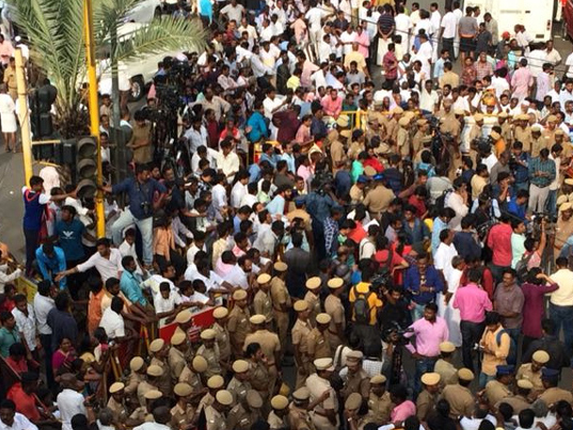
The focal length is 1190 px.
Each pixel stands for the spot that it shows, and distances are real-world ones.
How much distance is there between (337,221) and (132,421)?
5259 mm

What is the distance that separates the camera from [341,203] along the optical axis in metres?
15.5

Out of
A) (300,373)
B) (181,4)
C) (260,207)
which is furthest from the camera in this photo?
(181,4)

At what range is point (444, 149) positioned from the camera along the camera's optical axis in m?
17.6

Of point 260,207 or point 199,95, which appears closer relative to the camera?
point 260,207

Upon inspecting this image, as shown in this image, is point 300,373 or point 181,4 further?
point 181,4

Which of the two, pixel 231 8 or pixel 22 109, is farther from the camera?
pixel 231 8

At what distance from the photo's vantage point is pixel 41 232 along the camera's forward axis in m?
14.7

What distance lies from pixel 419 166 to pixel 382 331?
174 inches

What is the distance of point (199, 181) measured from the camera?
1601 centimetres

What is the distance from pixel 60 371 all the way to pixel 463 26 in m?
15.7

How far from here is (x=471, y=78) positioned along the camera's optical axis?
2172 centimetres

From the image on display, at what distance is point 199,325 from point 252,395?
170cm

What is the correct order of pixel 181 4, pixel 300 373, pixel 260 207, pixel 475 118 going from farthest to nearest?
pixel 181 4
pixel 475 118
pixel 260 207
pixel 300 373

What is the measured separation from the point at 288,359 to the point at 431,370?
7.64 feet

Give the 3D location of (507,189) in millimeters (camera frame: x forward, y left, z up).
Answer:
(15556, -2866, 325)

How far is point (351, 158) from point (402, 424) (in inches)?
290

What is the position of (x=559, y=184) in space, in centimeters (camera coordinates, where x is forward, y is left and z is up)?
(1662, -378, 42)

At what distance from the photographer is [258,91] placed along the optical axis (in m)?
20.9

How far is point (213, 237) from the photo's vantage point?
14.5 m

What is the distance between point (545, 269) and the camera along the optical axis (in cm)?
1530

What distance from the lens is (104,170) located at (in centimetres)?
1663

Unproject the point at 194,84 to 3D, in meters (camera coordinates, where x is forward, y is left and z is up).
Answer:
(20.38, 1.56, 2.20)
